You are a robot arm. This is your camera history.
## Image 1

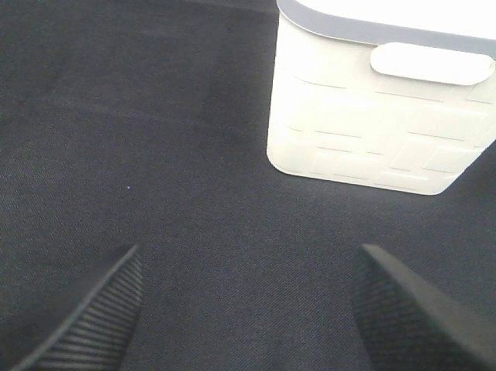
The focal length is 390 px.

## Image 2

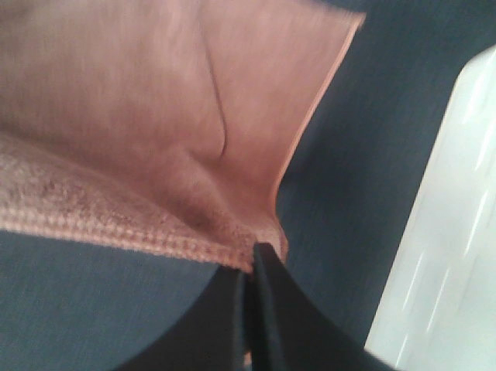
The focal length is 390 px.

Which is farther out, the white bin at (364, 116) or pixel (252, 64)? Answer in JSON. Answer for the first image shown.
{"answer": "pixel (252, 64)"}
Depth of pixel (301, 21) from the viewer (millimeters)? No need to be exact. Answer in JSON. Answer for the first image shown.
{"answer_mm": 286}
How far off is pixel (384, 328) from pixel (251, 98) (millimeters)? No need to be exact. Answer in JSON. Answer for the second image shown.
{"answer_mm": 201}
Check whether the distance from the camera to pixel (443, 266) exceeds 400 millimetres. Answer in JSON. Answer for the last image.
{"answer": false}
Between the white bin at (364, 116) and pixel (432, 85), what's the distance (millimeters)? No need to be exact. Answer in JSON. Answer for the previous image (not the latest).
{"answer_mm": 60}
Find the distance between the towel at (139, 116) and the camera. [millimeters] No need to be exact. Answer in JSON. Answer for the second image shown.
{"answer_mm": 286}
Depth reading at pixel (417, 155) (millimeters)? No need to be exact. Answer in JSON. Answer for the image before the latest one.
{"answer_mm": 384}
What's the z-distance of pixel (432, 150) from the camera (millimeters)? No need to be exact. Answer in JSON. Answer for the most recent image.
{"answer_mm": 314}
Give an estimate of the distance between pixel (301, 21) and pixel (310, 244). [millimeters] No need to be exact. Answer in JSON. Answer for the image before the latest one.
{"answer_mm": 218}
